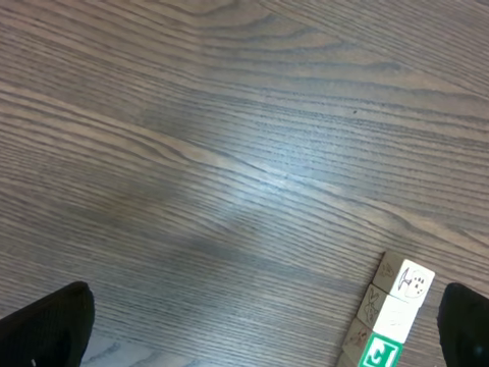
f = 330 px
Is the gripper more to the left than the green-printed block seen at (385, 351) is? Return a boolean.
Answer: True
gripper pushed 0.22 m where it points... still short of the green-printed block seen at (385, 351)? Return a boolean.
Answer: False
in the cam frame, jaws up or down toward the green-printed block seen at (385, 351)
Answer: Down.
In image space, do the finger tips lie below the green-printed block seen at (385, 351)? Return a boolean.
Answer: False.
